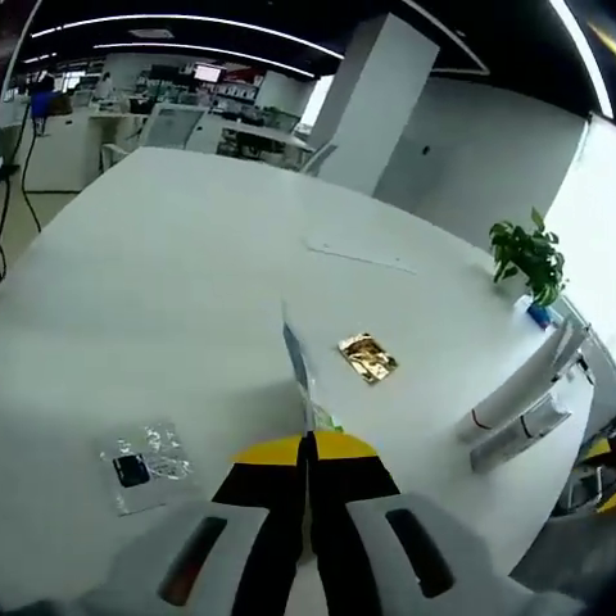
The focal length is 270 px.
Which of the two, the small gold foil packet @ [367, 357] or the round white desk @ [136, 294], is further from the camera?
The small gold foil packet.
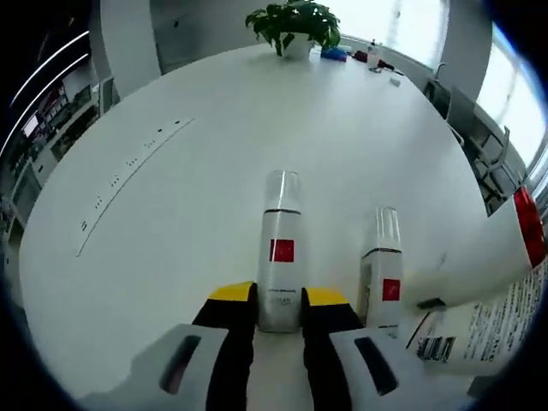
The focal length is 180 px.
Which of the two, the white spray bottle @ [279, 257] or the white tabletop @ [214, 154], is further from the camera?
The white tabletop.
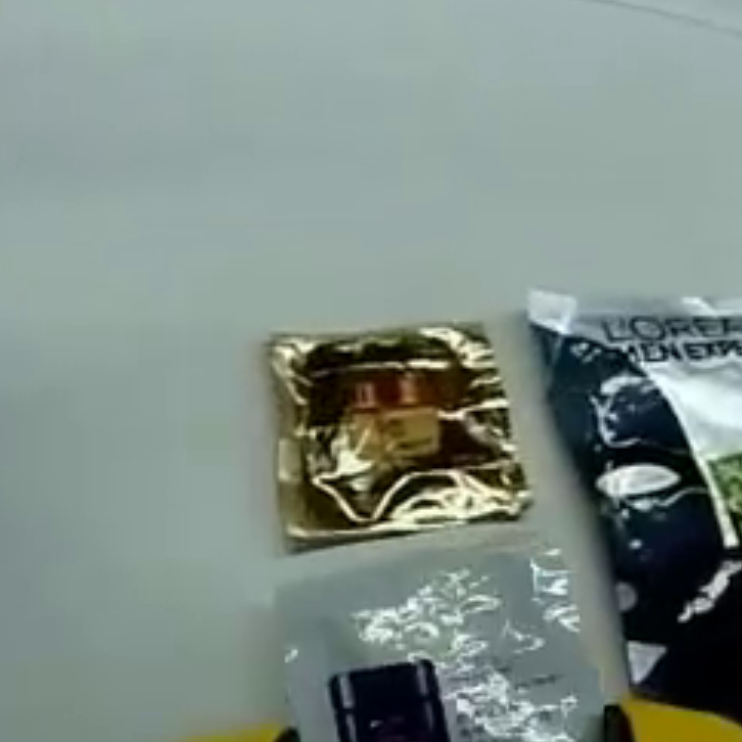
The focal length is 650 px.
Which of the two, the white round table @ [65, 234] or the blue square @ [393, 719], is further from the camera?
The white round table.
